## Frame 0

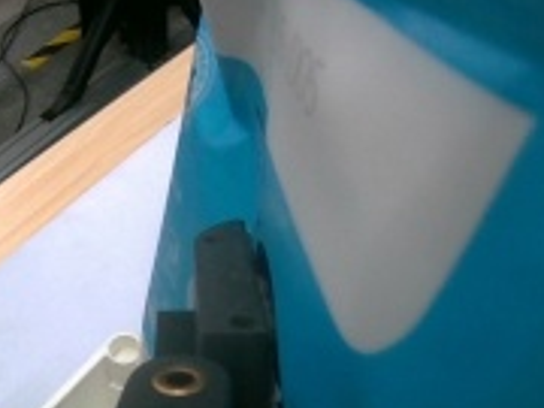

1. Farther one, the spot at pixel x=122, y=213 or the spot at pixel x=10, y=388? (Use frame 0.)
spot at pixel x=122, y=213
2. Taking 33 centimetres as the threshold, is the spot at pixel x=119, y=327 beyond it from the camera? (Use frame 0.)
Yes
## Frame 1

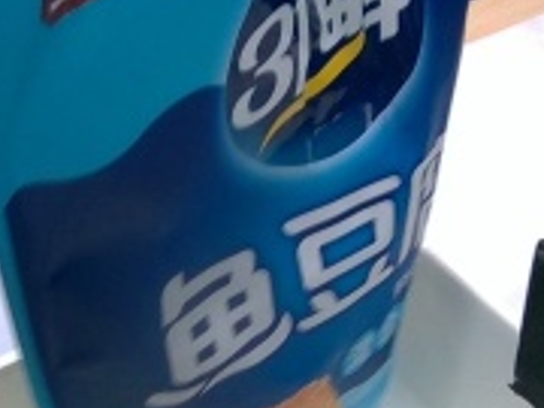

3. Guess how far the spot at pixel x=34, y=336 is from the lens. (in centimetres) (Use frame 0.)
40.8
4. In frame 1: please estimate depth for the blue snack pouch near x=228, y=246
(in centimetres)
15.0
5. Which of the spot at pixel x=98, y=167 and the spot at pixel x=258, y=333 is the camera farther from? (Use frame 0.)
spot at pixel x=98, y=167
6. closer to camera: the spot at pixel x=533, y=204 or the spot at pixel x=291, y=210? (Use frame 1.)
spot at pixel x=291, y=210
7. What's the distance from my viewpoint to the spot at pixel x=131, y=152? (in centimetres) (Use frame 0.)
54.4
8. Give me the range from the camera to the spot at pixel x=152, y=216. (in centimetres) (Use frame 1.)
13.0
